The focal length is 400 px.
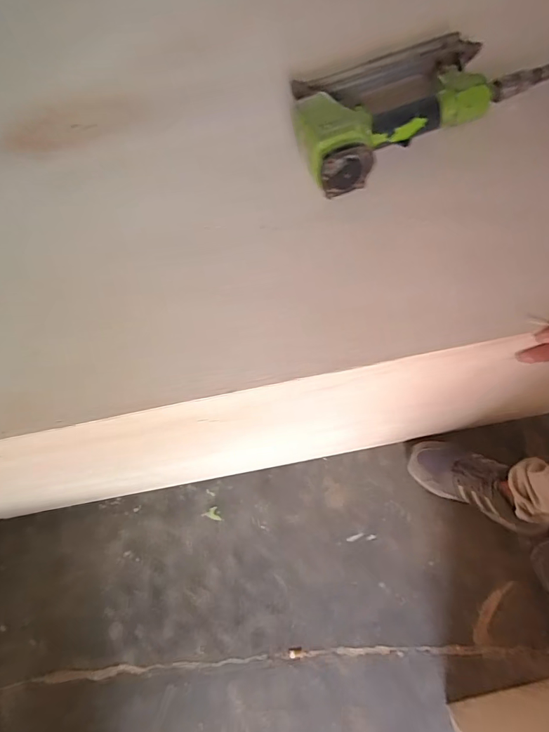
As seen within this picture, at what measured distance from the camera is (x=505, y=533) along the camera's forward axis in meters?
0.822

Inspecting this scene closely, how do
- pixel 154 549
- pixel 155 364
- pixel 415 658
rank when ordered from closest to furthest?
pixel 155 364 → pixel 415 658 → pixel 154 549

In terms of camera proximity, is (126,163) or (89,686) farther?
(89,686)

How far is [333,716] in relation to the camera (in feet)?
2.482

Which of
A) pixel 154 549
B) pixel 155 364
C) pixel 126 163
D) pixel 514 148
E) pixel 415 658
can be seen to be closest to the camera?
pixel 155 364

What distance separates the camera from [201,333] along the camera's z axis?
16.03 inches

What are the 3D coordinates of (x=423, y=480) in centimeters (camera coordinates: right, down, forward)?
(31.6, 24.2, 85.6)

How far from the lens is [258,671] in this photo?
0.784 metres

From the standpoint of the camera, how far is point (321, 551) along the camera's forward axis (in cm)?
85.1

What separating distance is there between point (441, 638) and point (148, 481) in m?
0.663

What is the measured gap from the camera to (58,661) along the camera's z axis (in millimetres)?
798

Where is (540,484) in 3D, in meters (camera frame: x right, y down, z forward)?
(0.448, 0.200, 0.682)

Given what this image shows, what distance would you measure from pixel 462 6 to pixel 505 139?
1.960ft

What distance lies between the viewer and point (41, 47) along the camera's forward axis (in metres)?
0.607

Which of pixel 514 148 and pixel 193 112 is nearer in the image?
pixel 514 148

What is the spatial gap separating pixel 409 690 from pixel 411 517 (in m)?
0.308

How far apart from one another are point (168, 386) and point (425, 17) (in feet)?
2.992

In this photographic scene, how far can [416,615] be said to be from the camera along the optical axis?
78.7 centimetres

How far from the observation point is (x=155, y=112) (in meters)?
0.524

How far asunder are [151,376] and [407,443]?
0.681 meters

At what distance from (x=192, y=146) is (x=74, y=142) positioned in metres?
0.157

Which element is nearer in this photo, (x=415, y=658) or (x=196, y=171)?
(x=196, y=171)

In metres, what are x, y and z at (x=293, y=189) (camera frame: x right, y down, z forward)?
(0.020, -0.194, 0.443)
